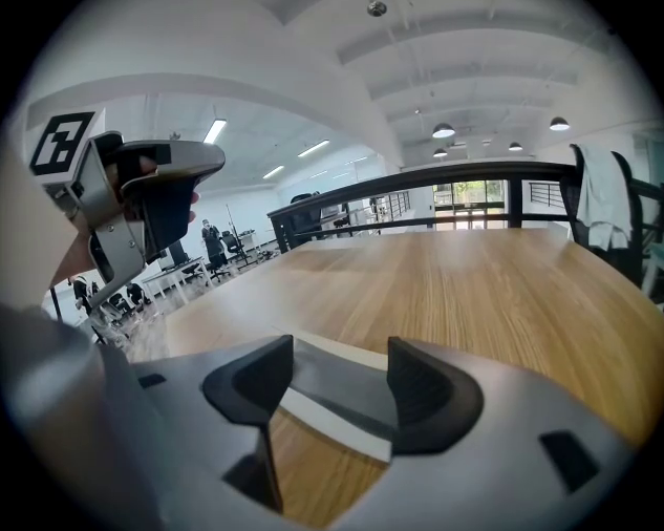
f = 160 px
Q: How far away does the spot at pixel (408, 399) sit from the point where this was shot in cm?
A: 6.2
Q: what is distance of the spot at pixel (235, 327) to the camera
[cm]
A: 27.5
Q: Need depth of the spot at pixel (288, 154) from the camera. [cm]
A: 466.8
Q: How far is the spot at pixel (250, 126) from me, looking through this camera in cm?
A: 287.6
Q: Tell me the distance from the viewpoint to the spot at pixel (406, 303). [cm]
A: 23.6
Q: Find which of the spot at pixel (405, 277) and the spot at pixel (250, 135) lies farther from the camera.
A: spot at pixel (250, 135)
